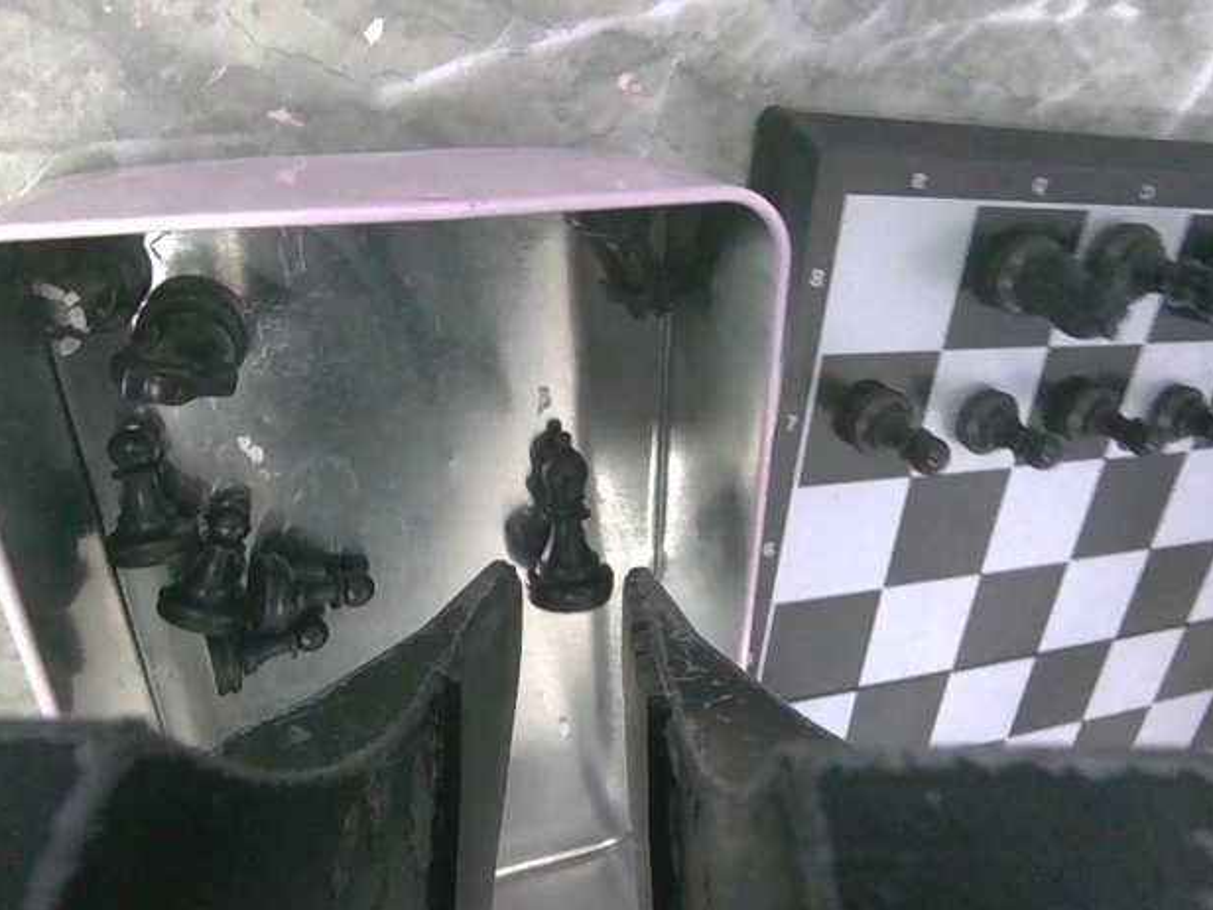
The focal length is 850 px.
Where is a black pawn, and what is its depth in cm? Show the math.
Position in the image: (875, 424)
Opposite edges: (840, 402), (947, 455)
Span in pixels = sqrt((947 - 840)**2 + (455 - 402)**2) = 119 px
Real span ~ 2.6 cm
Distance = focal length * real span / span in pixels = 850 * 2.6 / 119 = 18.6 cm
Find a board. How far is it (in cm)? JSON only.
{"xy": [1107, 601], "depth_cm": 25.3}
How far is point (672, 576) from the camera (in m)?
0.199
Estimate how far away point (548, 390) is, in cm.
17.8
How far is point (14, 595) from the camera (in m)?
0.111
